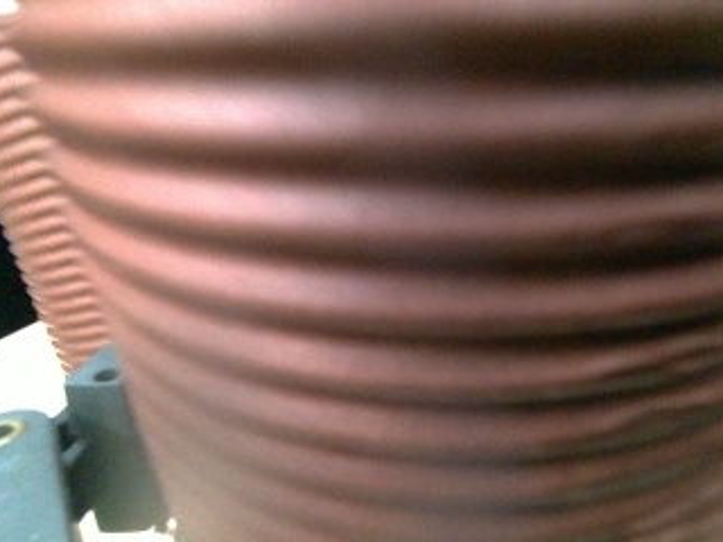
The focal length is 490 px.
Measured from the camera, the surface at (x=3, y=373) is 41.0 cm away.
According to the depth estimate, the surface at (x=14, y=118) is 11.7 cm from the camera.
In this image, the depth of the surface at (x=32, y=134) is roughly 11.8 cm.
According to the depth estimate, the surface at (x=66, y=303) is 13.6 cm from the camera.
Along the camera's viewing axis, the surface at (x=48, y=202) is 12.3 cm out.
